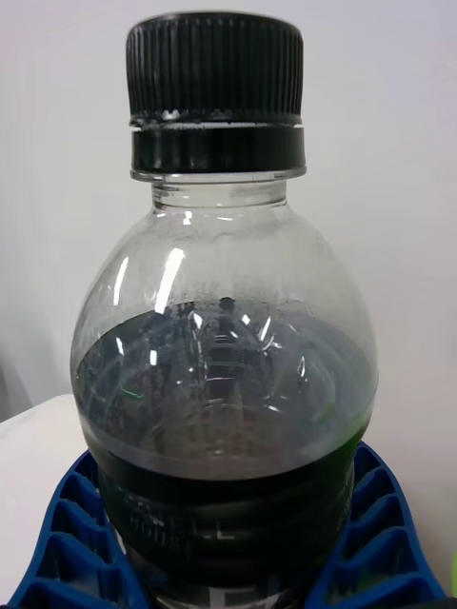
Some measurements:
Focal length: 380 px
Calculate the distance from the spot at x=44, y=93 to the spot at x=64, y=342. In cm, please. Reply in plain English.
Answer:
Somewhere around 52.7 centimeters.
Based on this photo, what's the distance between the spot at x=54, y=275 and the spot at x=386, y=255 (cm)? Reply in plain English.
Answer:
Best guess: 69.8 centimeters.
distance camera the spot at x=54, y=275
In cm, please. Reply in plain English.
Answer:
Close to 78.9 centimeters.
What's nearer the camera in this picture, the spot at x=64, y=342 or the spot at x=386, y=255? Reply in plain English.
Answer:
The spot at x=386, y=255 is closer.
Work out how far the spot at x=63, y=236 is from the spot at x=108, y=156. In cm, please. Reply in plain English.
Answer:
I'd say 24.7 centimeters.
Say whether the spot at x=108, y=156 sits closer to the lens than the spot at x=63, y=236 does. Yes or no?
Answer:
Yes
What's the range from the camera to the spot at x=395, y=242 (cm)? Reply in plain English.
Answer:
Estimated at 27.7 centimeters.
